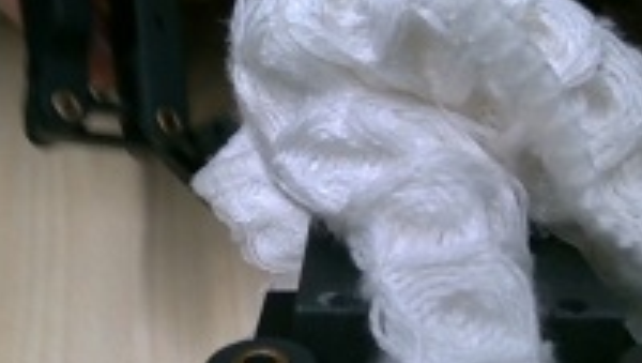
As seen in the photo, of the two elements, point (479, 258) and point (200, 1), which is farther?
point (200, 1)

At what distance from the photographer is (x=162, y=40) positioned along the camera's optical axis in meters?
0.165

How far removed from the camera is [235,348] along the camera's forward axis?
74mm

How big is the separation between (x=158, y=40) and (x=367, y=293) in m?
0.107

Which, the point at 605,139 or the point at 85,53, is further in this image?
the point at 85,53

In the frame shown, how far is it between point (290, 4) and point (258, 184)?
0.091 ft

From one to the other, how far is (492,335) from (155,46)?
11.8 cm

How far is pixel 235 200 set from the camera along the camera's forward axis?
103 millimetres

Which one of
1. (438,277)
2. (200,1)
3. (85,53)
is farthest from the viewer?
(200,1)

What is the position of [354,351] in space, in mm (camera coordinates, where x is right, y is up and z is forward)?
(4, -19, 77)

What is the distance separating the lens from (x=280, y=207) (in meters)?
0.098

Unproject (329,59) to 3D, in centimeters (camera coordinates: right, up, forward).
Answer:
(0.1, 1.4, 8.2)

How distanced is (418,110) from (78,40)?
0.098 metres

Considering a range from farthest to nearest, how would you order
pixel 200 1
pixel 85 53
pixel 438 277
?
1. pixel 200 1
2. pixel 85 53
3. pixel 438 277

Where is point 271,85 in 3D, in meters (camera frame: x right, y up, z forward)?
(-0.006, 0.012, 0.086)

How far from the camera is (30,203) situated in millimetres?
212

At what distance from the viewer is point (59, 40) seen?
152 millimetres

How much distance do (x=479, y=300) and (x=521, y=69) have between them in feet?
0.087

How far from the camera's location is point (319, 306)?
77 millimetres

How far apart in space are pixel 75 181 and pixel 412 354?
168 millimetres

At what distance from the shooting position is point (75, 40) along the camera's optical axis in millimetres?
154

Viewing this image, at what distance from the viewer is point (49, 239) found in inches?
7.99

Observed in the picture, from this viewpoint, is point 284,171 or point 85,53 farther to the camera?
point 85,53
